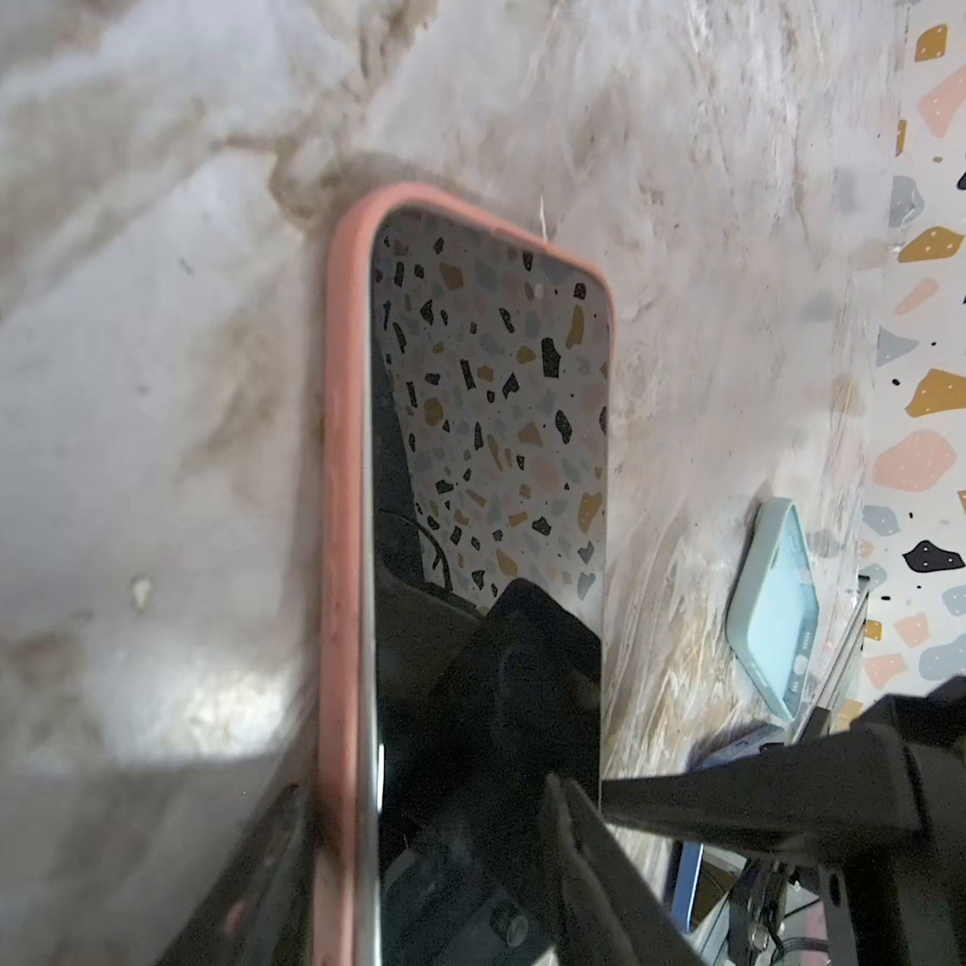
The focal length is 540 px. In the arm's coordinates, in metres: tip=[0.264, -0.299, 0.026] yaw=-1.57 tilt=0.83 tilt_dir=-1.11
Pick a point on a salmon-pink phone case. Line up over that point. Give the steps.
Salmon-pink phone case: pixel (345, 923)
Where the gripper would land: (412, 813)
Offset right in the image ~ -0.013 m
Offset up in the image ~ -0.013 m
Image right, in the arm's axes = (cos(yaw), sin(yaw)) = (cos(-1.57), sin(-1.57)) = (0.001, -1.000)
Image up, in the arm's axes = (-sin(yaw), cos(yaw)) = (1.000, 0.001)
Move = offset right * image right + offset up * image up = -0.013 * (0.001, -1.000) + (-0.013) * (1.000, 0.001) = (-0.013, 0.013) m
Goal = tip + move = (0.264, -0.299) + (-0.013, 0.013) = (0.251, -0.286) m
Length of the move = sqrt((-0.013)**2 + 0.013**2) = 0.018 m
Already lined up (within 0.02 m)? 0.018 < 0.02, so yes
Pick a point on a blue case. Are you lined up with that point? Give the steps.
Blue case: pixel (786, 581)
Where the gripper would land: (412, 813)
Offset right in the image ~ 0.295 m
Offset up in the image ~ -0.016 m (measured in the arm's xy plane; from this camera angle, the point appears above the landing spot)
Image right, in the arm's axes = (cos(yaw), sin(yaw)) = (cos(-1.57), sin(-1.57)) = (0.001, -1.000)
Image up, in the arm's axes = (-sin(yaw), cos(yaw)) = (1.000, 0.001)
Move = offset right * image right + offset up * image up = 0.295 * (0.001, -1.000) + (-0.016) * (1.000, 0.001) = (-0.016, -0.295) m
Goal = tip + move = (0.264, -0.299) + (-0.016, -0.295) = (0.248, -0.594) m
Length of the move = sqrt((-0.016)**2 + (-0.295)**2) = 0.295 m
Lined up (within 0.02 m)? 0.295 >= 0.02, so no
